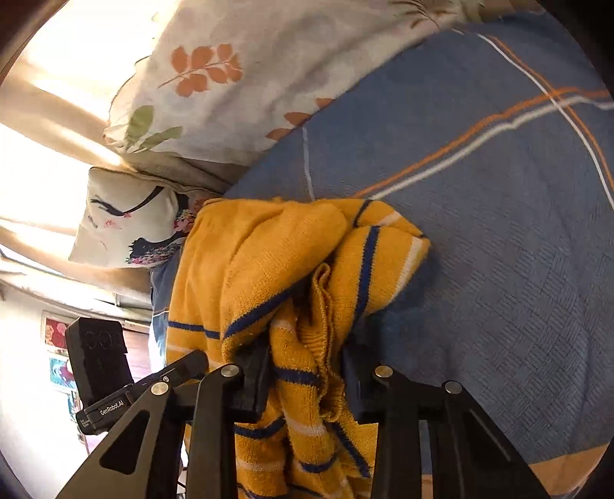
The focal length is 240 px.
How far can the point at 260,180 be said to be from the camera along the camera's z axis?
0.287m

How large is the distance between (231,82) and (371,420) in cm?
28.1

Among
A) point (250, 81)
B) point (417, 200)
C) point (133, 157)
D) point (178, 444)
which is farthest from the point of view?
point (133, 157)

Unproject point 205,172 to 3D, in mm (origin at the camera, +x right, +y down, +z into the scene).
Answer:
(-191, -179, 408)

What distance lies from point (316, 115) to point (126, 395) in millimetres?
330

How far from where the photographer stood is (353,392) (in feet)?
0.251

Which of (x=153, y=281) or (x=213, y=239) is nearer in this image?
(x=213, y=239)

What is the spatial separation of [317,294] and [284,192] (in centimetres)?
16.1

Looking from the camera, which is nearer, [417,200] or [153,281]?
[417,200]

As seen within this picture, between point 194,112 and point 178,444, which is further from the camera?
point 194,112

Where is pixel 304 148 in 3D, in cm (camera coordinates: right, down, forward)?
(0.1, -12.5, 23.5)

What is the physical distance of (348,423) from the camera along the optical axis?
102mm

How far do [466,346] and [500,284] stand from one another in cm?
3.7

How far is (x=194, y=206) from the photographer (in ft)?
1.381

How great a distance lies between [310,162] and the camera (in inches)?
8.69

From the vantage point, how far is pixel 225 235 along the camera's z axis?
187 millimetres

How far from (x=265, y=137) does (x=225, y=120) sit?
0.214 ft

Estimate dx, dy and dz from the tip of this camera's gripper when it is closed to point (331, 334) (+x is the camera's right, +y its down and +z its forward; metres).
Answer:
(0.012, -0.004, -0.025)

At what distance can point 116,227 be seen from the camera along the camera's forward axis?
0.325 m

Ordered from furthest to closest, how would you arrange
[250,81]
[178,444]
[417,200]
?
1. [250,81]
2. [417,200]
3. [178,444]

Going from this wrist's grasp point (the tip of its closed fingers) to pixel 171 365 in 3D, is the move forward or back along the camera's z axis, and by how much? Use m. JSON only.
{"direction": "forward", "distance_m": 0.029}

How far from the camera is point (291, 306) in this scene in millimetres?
113

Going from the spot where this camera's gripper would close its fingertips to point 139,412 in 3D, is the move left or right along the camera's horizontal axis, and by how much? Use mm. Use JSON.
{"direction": "left", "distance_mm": 56}

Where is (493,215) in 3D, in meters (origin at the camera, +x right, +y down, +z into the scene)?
(0.102, -0.026, 0.095)

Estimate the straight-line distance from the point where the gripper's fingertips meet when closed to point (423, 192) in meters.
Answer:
0.110

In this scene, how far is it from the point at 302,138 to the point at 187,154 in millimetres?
177

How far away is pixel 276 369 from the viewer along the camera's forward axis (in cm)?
9.7
